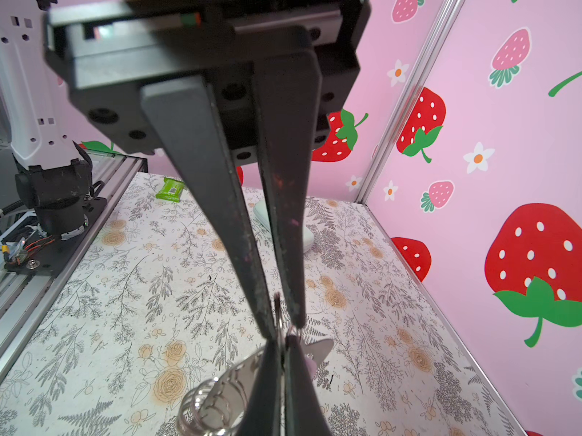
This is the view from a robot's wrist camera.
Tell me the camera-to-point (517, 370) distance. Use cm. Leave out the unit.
44.3
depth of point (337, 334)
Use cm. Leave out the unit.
44.2
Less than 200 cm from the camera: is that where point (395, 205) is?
yes
